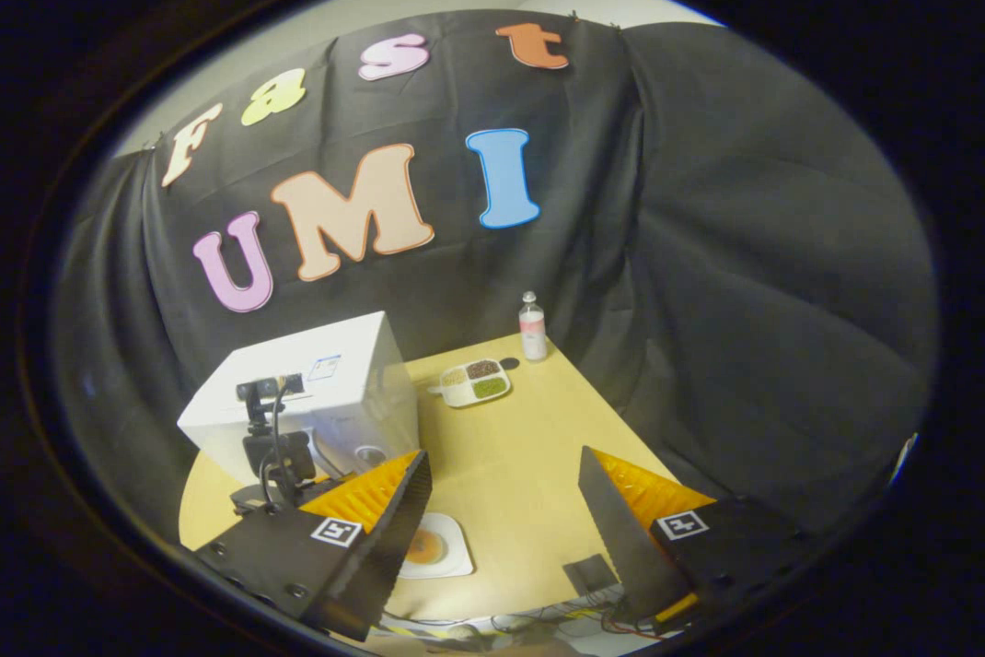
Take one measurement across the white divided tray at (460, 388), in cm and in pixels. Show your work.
Physical span ≈ 17.6 cm
Opposite edges: (436, 393), (505, 373)
Apparent span = √((505 − 436)² + (393 − 373)²) = 72 px
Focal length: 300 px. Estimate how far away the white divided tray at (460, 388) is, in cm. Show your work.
Distance from the camera = focal length × physical span / apparent span = 300 × 17.6 / 72 = 73.3 cm
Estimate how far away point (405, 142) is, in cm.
53.4
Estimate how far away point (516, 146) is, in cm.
60.5
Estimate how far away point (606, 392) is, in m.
1.068
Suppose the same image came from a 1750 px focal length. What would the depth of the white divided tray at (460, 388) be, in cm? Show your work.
Distance from the camera = focal length × physical span / apparent span = 1750 × 17.6 / 72 = 427.8 cm
